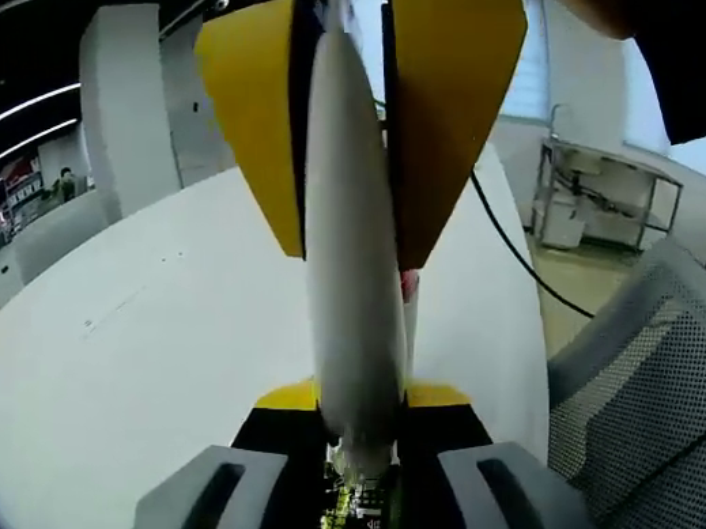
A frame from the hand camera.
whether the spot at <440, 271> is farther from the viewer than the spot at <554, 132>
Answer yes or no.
No.
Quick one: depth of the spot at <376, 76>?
1.77m.
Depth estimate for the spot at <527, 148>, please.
1.66m.
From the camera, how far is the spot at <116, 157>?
1.68m.
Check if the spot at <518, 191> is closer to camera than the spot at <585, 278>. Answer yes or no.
No.
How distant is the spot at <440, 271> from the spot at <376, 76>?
1.96m.
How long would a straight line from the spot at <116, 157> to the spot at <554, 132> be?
3.37m.
